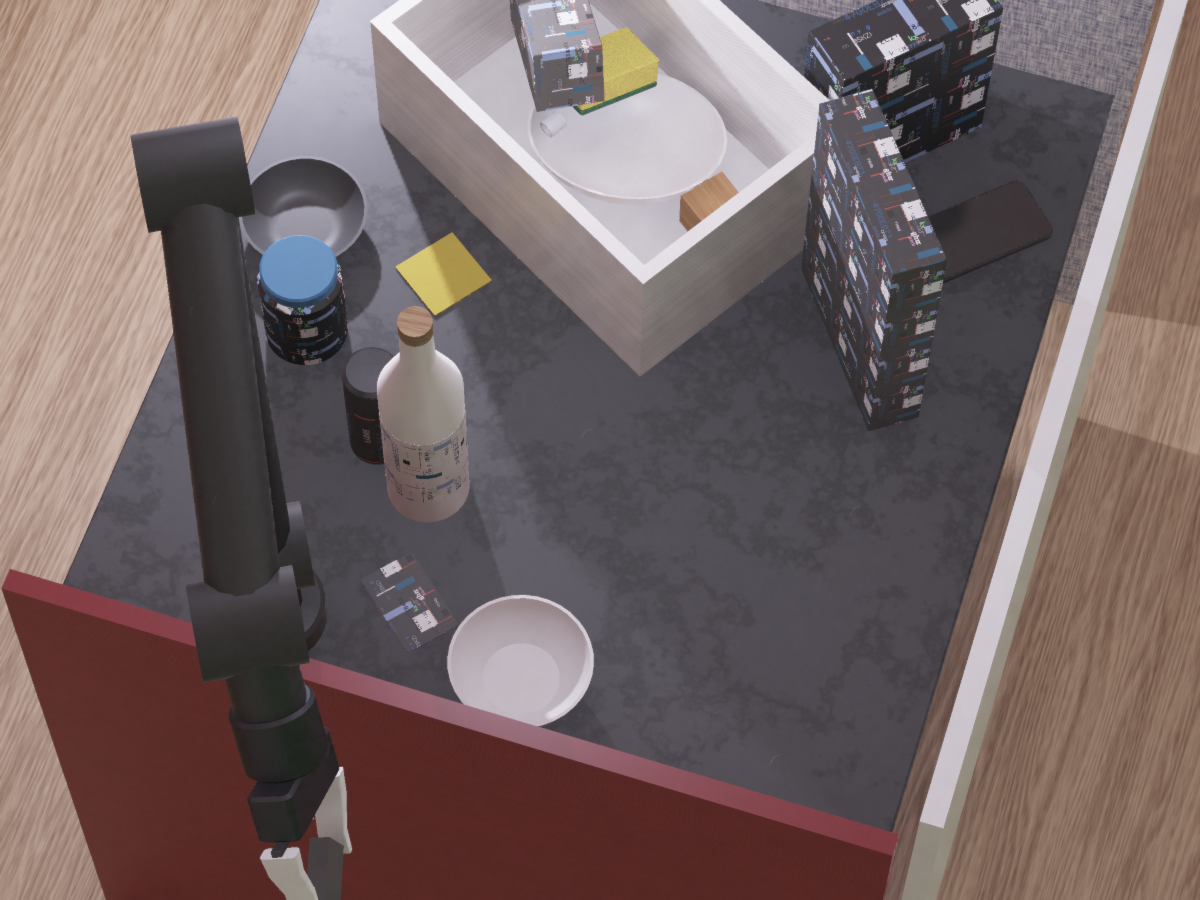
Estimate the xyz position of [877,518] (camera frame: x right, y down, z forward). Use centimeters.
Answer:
(25.5, 6.3, 319.4)

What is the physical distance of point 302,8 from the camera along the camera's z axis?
4252mm

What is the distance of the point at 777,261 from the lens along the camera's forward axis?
3304 mm

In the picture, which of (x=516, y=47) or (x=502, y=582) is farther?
(x=516, y=47)

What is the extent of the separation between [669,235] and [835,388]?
0.741ft

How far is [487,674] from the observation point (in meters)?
3.113

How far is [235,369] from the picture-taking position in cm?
260.0

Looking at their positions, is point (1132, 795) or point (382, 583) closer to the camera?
point (382, 583)

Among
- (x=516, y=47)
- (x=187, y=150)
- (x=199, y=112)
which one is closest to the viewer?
(x=187, y=150)

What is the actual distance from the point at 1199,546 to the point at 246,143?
4.003 feet

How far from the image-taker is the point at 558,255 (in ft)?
10.613

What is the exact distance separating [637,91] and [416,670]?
62.5 cm

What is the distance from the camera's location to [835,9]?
3.706m

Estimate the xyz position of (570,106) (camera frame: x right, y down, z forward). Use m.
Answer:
(-0.028, -0.324, 3.286)

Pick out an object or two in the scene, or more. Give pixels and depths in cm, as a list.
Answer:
- bottle (423, 424): 302.5 cm
- cap (553, 123): 332.4 cm

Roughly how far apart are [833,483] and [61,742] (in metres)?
0.774

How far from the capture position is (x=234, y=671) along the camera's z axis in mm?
2614

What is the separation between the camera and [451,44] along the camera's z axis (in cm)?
335.7
